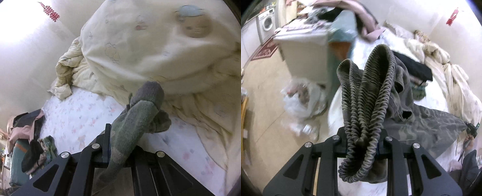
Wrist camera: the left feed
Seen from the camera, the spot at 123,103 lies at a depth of 341 millimeters.
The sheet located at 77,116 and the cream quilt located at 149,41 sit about 467 millimeters from each other.
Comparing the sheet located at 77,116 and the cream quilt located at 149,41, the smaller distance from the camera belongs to the cream quilt.
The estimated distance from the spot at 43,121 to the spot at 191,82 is 1214 millimeters.
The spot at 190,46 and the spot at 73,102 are 668 millimeters apart.
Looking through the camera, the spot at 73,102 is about 614 millimeters away.
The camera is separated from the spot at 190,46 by 90 millimeters.
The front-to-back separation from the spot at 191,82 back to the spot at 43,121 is 690 millimeters.
